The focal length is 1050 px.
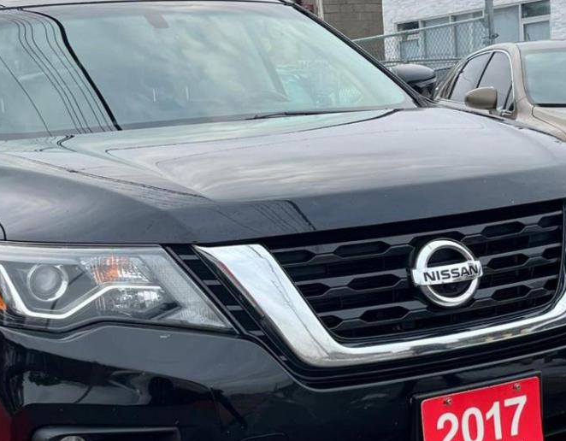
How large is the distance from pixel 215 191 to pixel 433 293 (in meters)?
0.53

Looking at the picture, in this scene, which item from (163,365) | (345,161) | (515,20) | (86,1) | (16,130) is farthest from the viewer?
(515,20)

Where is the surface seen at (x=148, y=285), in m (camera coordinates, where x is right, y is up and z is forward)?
(-0.28, -0.14, 2.21)

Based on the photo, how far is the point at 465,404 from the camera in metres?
2.31

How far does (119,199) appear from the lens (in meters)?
2.35

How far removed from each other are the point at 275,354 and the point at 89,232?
0.48 m

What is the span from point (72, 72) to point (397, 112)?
107 cm

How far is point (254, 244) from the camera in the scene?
224 centimetres

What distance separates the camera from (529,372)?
7.81 feet

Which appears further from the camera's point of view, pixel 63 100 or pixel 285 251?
pixel 63 100

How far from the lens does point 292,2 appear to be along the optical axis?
177 inches

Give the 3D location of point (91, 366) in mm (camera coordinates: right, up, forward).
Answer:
(-392, -298, 2136)

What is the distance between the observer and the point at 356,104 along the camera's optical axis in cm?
360

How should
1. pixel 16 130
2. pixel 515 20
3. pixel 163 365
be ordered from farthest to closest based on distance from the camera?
pixel 515 20, pixel 16 130, pixel 163 365

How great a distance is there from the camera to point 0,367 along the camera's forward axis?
221cm

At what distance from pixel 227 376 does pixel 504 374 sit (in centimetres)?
64

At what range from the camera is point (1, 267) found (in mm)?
2277

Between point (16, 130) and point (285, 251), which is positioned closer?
point (285, 251)

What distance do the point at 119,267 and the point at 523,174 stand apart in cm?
101

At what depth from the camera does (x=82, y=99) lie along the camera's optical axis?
3338 mm

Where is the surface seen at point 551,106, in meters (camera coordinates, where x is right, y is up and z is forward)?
(1.71, 0.73, 6.85)

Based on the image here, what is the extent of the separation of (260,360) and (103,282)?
0.37m
